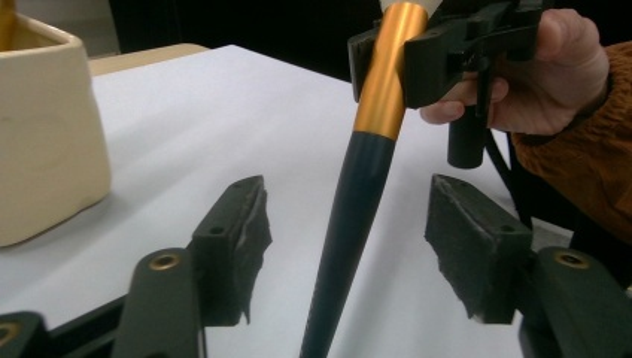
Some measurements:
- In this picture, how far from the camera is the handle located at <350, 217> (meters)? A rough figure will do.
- 0.11 m.
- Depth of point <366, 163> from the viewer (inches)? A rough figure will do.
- Estimated at 4 in.
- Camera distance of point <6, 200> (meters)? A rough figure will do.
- Close to 0.17 m.
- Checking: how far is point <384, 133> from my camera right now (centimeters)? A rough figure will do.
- 11 cm or so.
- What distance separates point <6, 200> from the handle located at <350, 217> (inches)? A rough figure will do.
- approx 7 in
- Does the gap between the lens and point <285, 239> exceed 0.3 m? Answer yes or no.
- no
